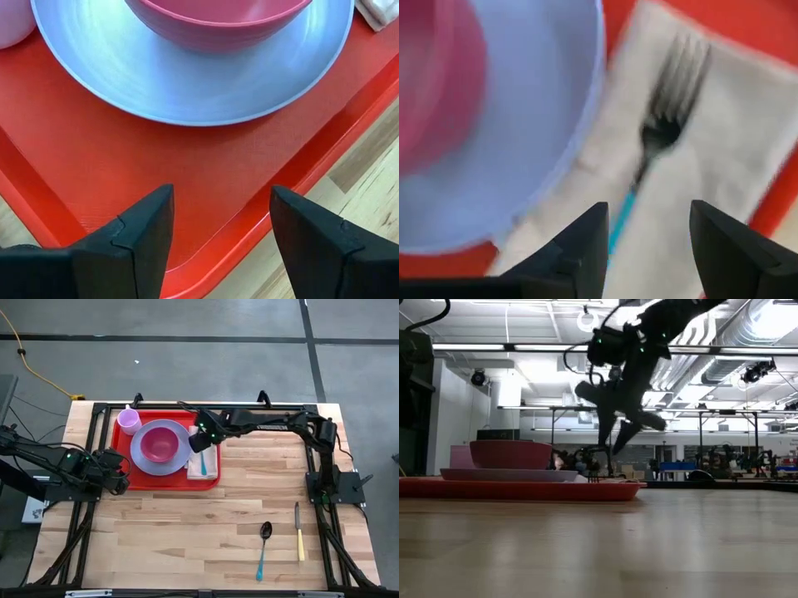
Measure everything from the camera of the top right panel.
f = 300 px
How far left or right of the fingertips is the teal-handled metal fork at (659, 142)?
Right 1.5 centimetres
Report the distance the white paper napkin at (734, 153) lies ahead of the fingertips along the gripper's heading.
~6.5 centimetres
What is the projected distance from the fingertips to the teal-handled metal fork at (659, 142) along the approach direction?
~8.0 centimetres
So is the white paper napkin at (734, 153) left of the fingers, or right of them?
Right
